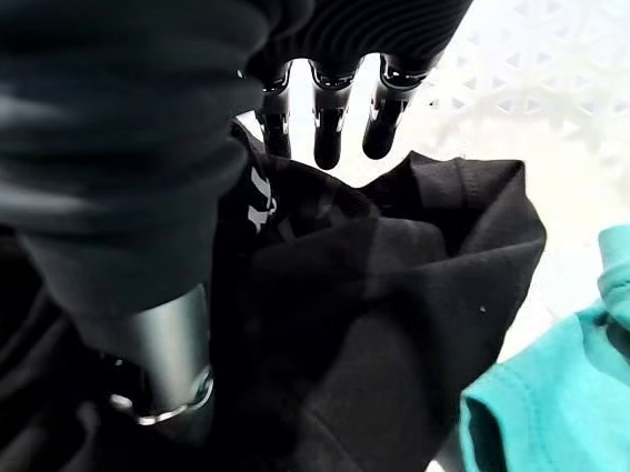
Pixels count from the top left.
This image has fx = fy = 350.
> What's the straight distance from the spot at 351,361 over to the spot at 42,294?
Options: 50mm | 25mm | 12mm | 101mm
101mm
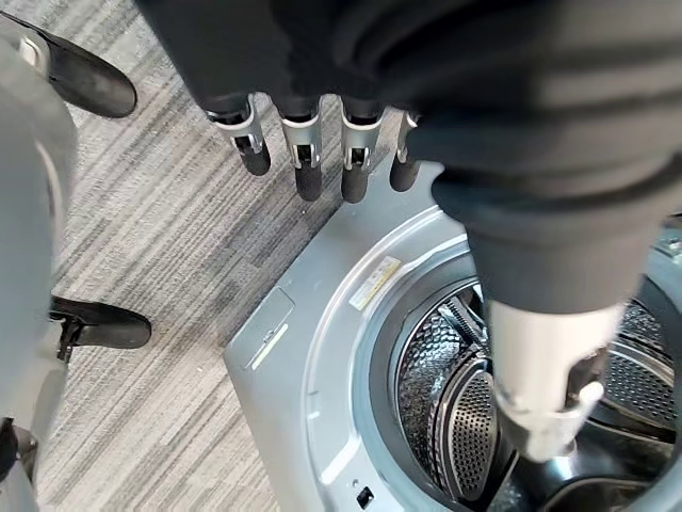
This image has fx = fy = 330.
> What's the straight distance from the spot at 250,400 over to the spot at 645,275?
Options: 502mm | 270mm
502mm
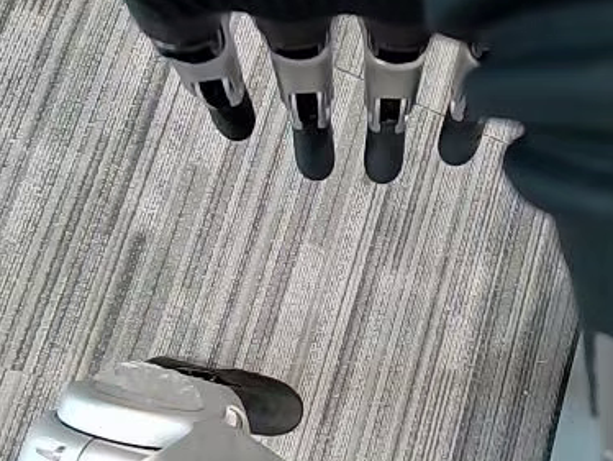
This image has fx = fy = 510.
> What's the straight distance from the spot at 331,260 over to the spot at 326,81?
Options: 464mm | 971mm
464mm
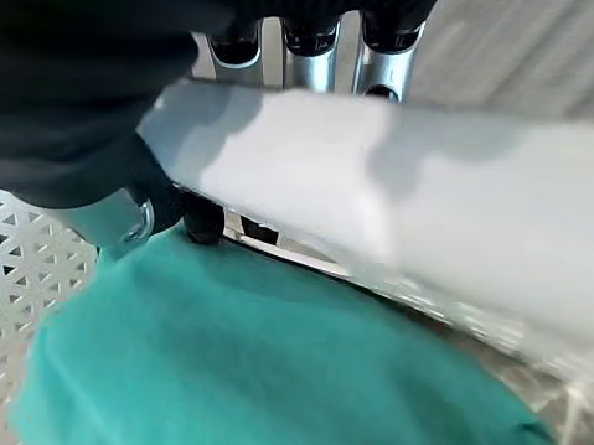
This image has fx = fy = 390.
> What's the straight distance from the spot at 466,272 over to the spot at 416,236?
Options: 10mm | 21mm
10mm
